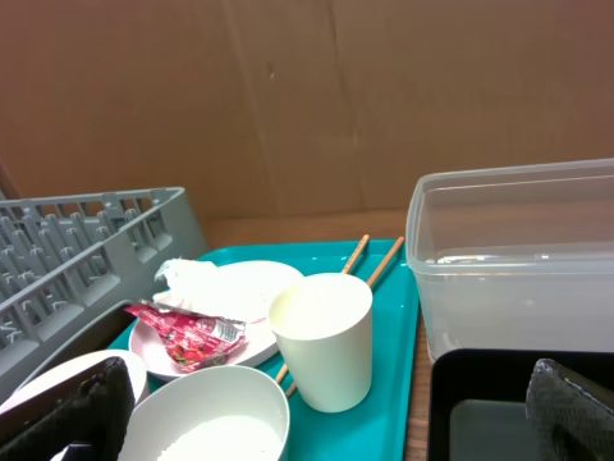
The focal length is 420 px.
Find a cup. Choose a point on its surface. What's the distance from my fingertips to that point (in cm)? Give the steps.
Where the fingertips would meet: pixel (326, 381), depth ≈ 9.5 cm
Cup: pixel (321, 309), depth ≈ 33.8 cm
Ahead = object depth - fingertip depth = 33.8 - 9.5 = 24.3 cm
Right of the fingertips ≈ -0.5 cm
Down from the fingertips ≈ 3.1 cm
Distance = √(ahead² + right² + down²) = √(24.3² + (-0.5)² + 3.1²) = 24.5 cm
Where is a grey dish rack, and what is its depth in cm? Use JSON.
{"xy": [37, 261], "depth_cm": 62.8}
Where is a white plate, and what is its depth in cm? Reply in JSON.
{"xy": [264, 277], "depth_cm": 48.8}
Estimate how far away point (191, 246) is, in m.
0.575
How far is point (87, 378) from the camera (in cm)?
8.0
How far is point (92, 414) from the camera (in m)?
0.080
